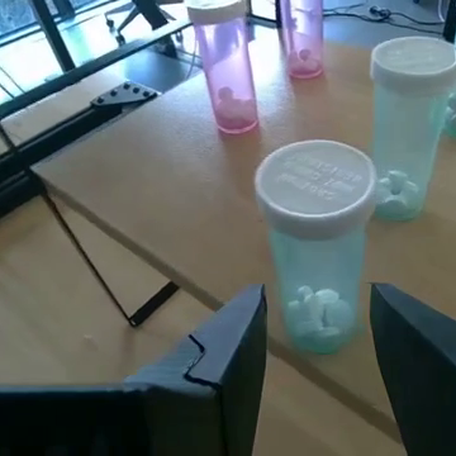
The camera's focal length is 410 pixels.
The in-plane displacement between the gripper axis and the upright green bottle near 316,241 amounts to 0.4 centimetres left and 2.1 centimetres up.
